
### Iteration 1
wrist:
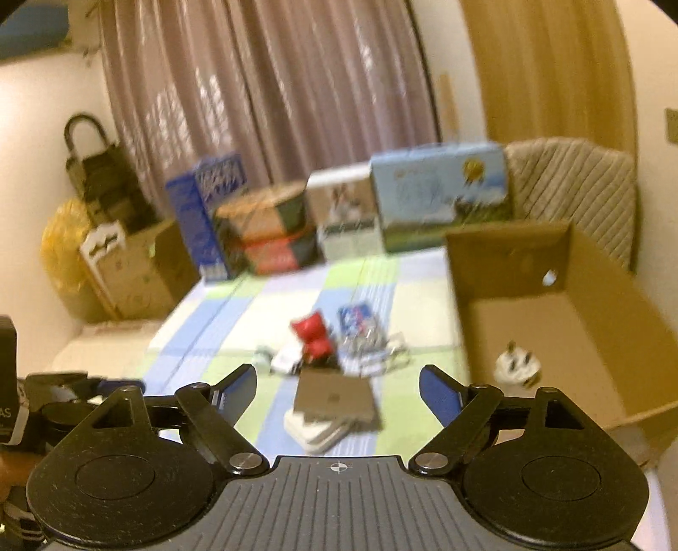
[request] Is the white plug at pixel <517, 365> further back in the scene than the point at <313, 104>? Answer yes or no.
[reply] no

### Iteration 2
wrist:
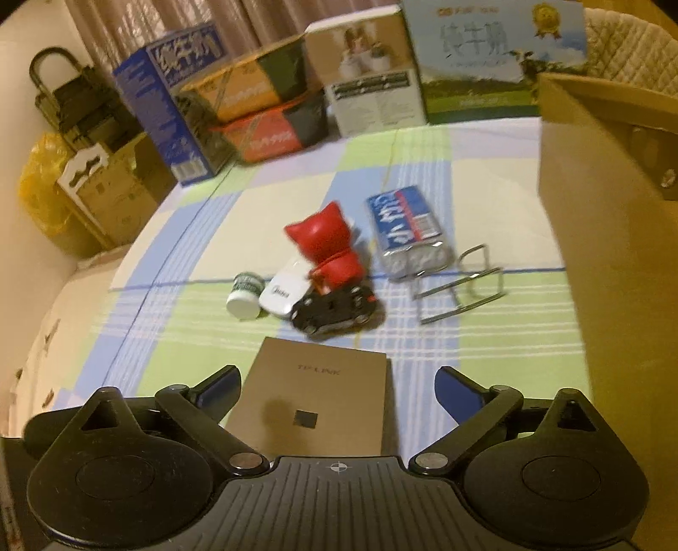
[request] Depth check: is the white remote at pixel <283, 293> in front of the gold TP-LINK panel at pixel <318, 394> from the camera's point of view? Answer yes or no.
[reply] no
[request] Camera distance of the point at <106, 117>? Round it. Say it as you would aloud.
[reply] one hundred twenty-one centimetres
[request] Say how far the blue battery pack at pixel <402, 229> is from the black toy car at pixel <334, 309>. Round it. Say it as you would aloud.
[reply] eight centimetres
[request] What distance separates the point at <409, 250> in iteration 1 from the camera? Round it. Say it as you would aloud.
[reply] sixty-four centimetres

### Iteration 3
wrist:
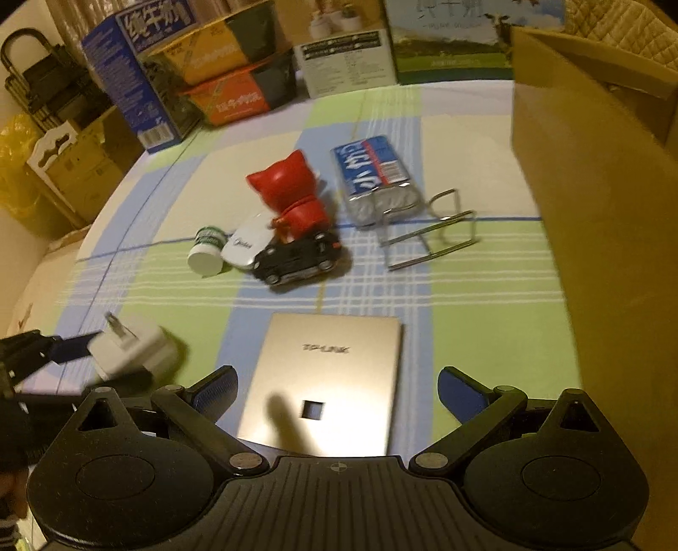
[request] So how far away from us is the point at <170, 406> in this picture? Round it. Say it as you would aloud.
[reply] eight centimetres
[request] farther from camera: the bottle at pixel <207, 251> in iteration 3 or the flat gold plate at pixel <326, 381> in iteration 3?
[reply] the bottle
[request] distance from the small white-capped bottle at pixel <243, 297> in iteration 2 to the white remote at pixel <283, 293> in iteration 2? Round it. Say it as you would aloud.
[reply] three centimetres

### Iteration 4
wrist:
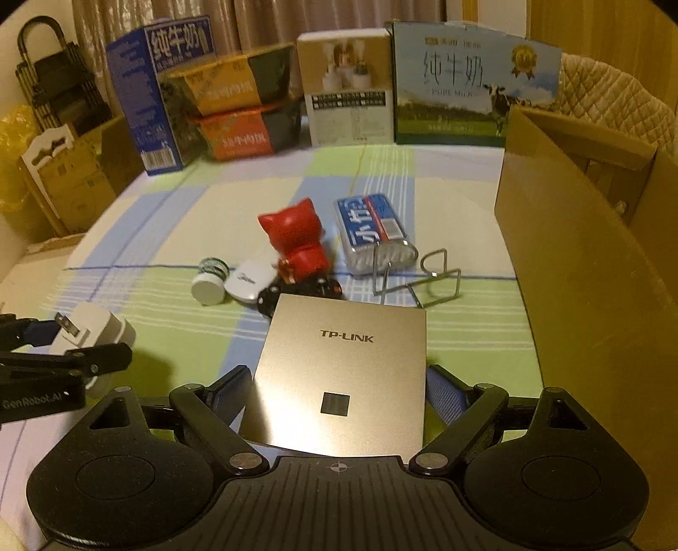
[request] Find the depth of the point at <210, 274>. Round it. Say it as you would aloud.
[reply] twenty-five centimetres
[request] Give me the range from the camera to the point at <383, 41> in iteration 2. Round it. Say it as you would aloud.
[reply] thirty-one centimetres
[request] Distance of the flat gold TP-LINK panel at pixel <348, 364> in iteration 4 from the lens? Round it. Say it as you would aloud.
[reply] fourteen centimetres
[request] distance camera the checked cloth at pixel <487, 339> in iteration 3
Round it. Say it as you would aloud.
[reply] seventeen centimetres
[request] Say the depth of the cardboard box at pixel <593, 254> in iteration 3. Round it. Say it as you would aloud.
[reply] twelve centimetres
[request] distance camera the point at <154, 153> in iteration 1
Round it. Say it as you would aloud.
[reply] one hundred fifty-six centimetres
